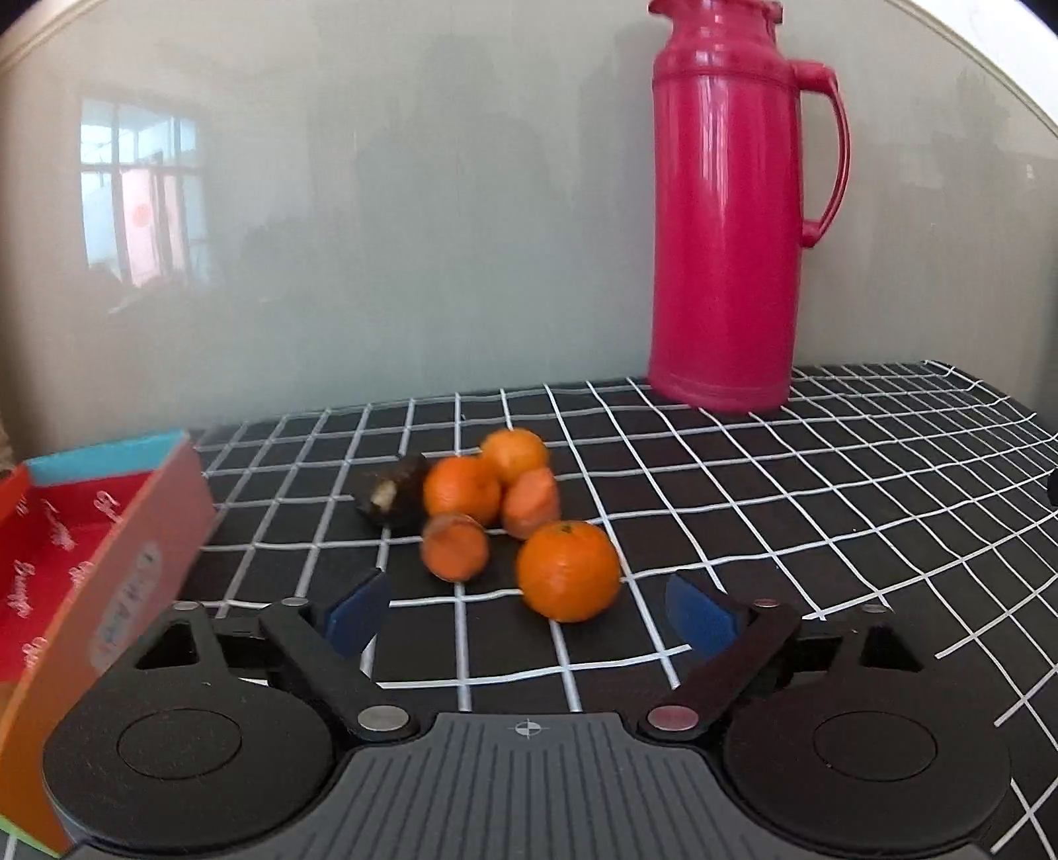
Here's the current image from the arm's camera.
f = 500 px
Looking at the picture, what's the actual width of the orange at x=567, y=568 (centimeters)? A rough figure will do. Around 4cm.
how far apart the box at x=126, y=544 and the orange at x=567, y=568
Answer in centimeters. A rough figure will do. Around 19cm.
